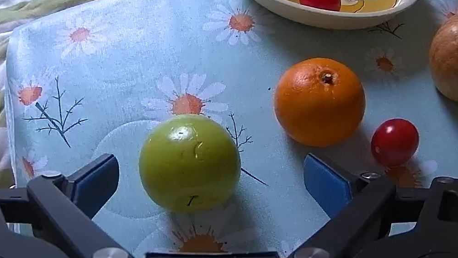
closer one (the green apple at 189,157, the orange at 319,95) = the green apple
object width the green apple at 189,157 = 5.1 cm
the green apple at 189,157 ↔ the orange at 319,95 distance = 8.2 cm
